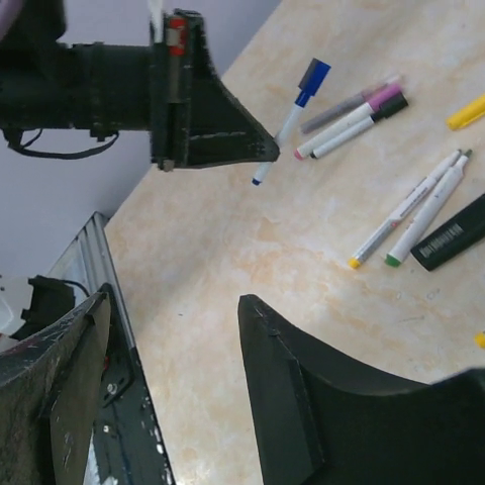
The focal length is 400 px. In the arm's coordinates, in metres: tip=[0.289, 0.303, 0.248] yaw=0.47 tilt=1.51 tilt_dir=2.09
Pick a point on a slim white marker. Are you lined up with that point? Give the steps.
Slim white marker: pixel (445, 187)
Spot straight below the gripper: (401, 407)
Gap right in the image: about 0.088 m
Gap up in the image: about 0.153 m
Image right, in the arm's axes = (cos(yaw), sin(yaw)) = (cos(0.47), sin(0.47)) = (0.892, 0.453)
Image up, in the arm's axes = (-sin(yaw), cos(yaw)) = (-0.453, 0.892)
Move = gap right * image right + gap up * image up = 0.088 * (0.892, 0.453) + 0.153 * (-0.453, 0.892) = (0.009, 0.176) m
Goal = tip + move = (0.289, 0.303) + (0.009, 0.176) = (0.298, 0.479) m
Distance to move = sqrt(0.009^2 + 0.176^2) = 0.176 m
Lined up (within 0.02 m)? 0.176 >= 0.02, so no
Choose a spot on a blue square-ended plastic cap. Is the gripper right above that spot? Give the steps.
Blue square-ended plastic cap: pixel (312, 80)
Spot straight below the gripper: (401, 407)
Gap right in the image: about 0.051 m, after correcting for the viewing angle (in raw pixels, the point is left of the landing spot)
Gap up in the image: about 0.188 m
Image right, in the arm's axes = (cos(yaw), sin(yaw)) = (cos(0.47), sin(0.47)) = (0.892, 0.453)
Image up, in the arm's axes = (-sin(yaw), cos(yaw)) = (-0.453, 0.892)
Move = gap right * image right + gap up * image up = 0.051 * (0.892, 0.453) + 0.188 * (-0.453, 0.892) = (-0.040, 0.191) m
Goal = tip + move = (0.289, 0.303) + (-0.040, 0.191) = (0.249, 0.494) m
Distance to move = sqrt((-0.040)^2 + 0.191^2) = 0.195 m
Lined up (within 0.02 m)? 0.195 >= 0.02, so no
